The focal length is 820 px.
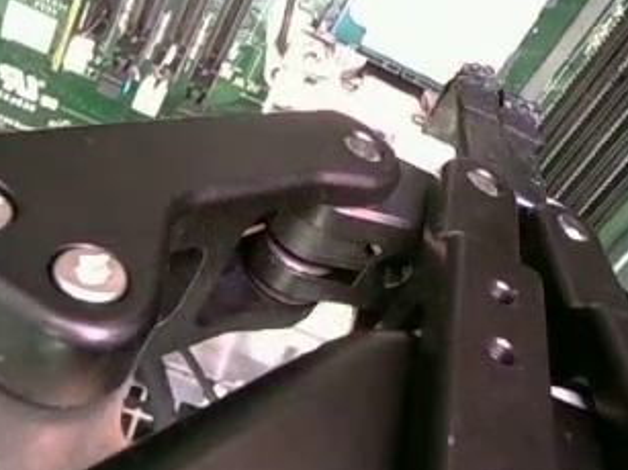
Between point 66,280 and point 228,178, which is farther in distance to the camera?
point 228,178

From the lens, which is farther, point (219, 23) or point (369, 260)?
point (219, 23)

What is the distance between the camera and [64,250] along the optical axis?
75mm

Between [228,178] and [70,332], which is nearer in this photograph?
[70,332]

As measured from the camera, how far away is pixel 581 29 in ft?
0.678

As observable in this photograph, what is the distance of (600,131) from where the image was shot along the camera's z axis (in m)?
0.226

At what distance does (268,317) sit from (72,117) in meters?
0.158

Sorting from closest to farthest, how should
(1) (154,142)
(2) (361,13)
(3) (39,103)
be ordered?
(1) (154,142) < (2) (361,13) < (3) (39,103)

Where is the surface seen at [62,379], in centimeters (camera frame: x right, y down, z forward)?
(-2.1, 1.2, 7.1)

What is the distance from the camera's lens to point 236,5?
0.702ft

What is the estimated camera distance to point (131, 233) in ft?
0.263

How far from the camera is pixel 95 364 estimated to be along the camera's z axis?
0.233 feet

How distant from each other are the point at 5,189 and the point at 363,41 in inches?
5.84

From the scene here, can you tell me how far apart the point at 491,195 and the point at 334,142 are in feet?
0.080

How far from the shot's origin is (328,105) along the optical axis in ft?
0.739

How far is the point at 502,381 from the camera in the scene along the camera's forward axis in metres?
0.077

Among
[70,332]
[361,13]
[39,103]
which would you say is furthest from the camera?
[39,103]

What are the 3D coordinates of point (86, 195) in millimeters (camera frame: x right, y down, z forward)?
(-22, -4, 82)

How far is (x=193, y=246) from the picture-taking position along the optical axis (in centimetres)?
9.8

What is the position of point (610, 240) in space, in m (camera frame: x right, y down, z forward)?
(0.094, 0.002, 0.249)

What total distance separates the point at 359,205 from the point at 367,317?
18 millimetres
